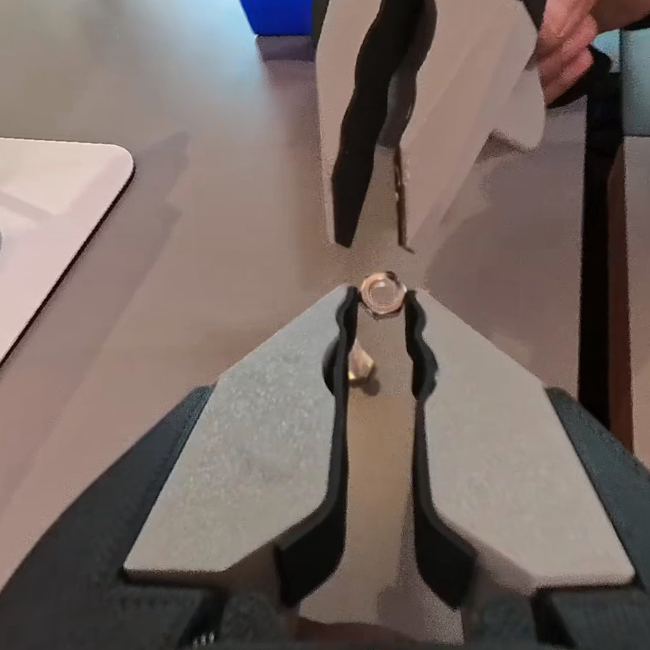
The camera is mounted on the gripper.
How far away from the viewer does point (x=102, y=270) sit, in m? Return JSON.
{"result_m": 0.290}

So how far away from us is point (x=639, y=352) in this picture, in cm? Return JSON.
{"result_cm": 19.6}

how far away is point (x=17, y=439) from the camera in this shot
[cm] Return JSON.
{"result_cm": 24.0}

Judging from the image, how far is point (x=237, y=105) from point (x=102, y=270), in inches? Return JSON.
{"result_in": 5.9}

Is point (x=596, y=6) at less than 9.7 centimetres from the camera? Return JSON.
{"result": false}

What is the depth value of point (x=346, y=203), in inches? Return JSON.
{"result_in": 6.0}

